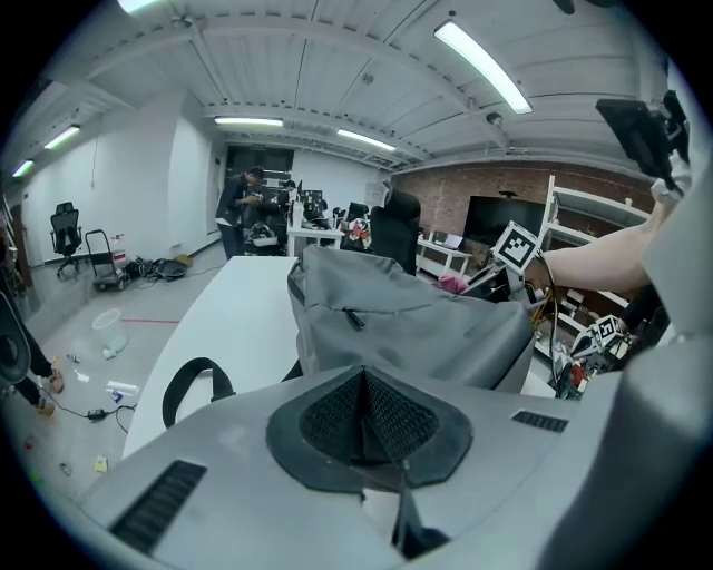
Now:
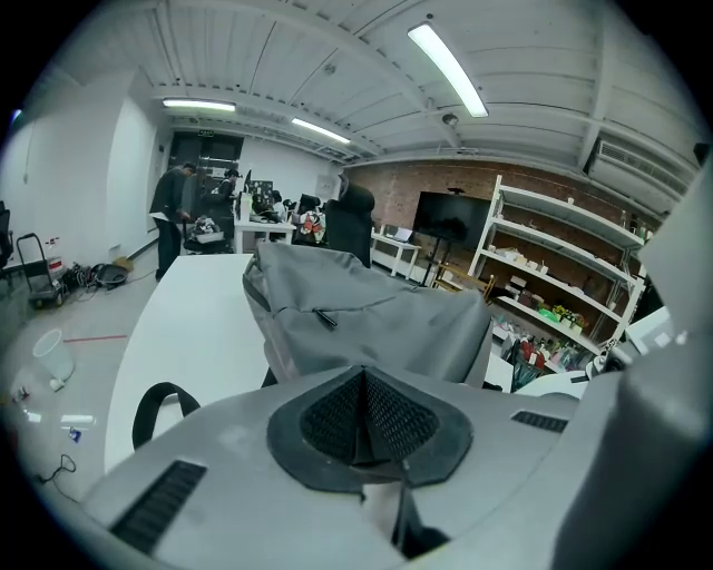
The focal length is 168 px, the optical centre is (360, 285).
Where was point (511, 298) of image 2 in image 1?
[567, 315]
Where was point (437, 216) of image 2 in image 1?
[489, 222]
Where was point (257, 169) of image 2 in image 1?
[308, 179]
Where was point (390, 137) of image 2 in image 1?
[436, 141]
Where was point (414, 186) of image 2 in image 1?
[464, 191]
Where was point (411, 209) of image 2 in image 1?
[461, 215]
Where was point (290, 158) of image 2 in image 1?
[339, 168]
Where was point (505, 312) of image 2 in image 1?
[559, 330]
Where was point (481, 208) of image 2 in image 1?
[536, 213]
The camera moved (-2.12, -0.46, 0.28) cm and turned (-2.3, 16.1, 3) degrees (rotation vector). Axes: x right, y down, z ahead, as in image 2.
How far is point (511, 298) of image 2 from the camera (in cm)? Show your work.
In image 1: (567, 315)
Lens distortion: too large to triangulate
Depth by eye ~ 163.6 cm
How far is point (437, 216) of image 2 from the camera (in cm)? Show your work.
In image 1: (489, 222)
Lens distortion: too large to triangulate
Depth by eye ~ 250.7 cm
